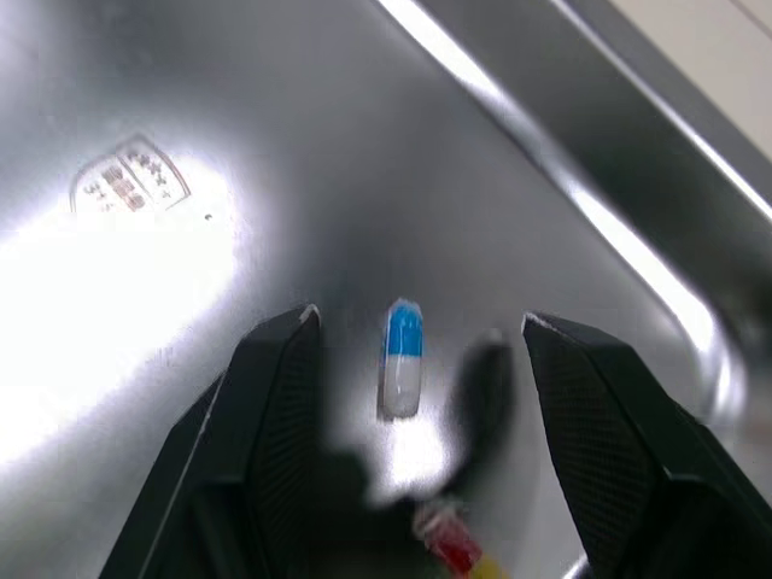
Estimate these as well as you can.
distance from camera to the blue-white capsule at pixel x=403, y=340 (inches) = 4
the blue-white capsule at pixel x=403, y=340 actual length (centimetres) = 3
